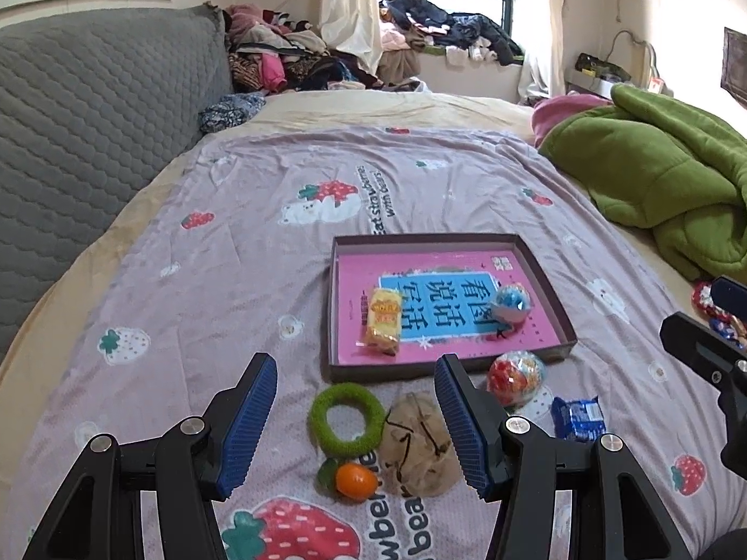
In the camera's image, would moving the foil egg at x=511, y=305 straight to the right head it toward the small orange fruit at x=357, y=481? no
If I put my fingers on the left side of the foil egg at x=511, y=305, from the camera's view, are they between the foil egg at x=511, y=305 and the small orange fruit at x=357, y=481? yes
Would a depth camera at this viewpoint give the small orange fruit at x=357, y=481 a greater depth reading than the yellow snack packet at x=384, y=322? no
